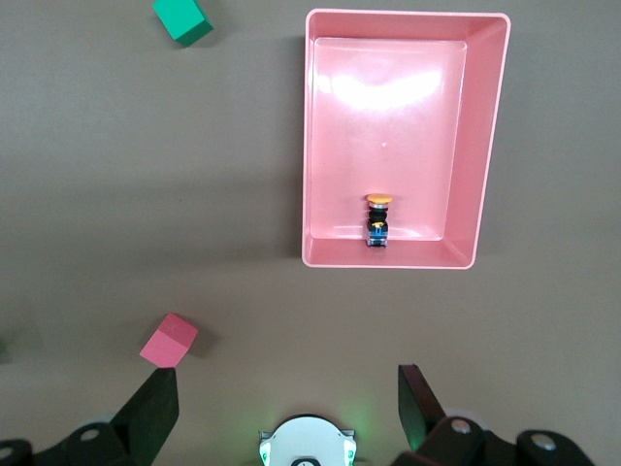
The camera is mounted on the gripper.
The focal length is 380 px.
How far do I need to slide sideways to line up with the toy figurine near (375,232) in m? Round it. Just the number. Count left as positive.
-0.11
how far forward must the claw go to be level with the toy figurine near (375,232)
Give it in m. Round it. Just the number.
0.42
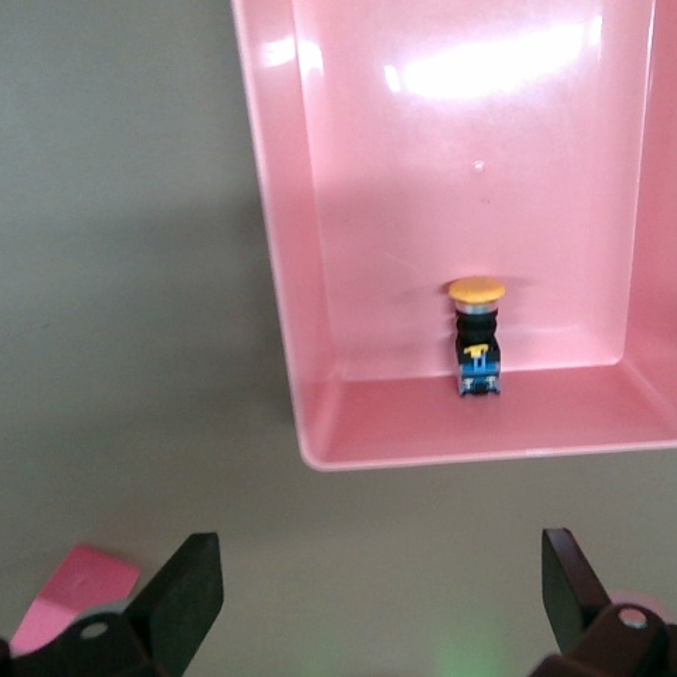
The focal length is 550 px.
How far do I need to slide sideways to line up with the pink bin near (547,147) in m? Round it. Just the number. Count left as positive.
-0.10
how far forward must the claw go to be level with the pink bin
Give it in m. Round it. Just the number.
0.21
